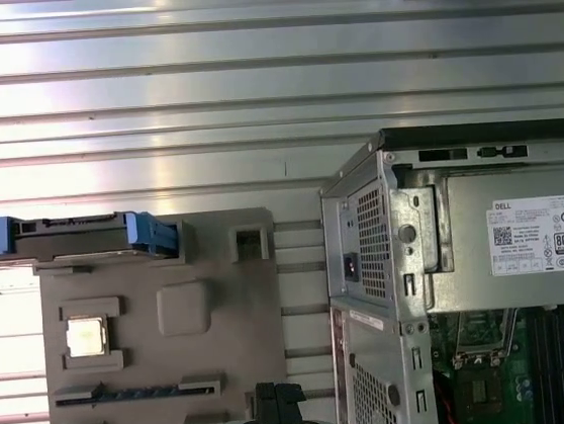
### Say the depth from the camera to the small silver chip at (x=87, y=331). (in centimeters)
35.2 cm

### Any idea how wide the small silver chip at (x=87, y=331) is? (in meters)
0.036 m

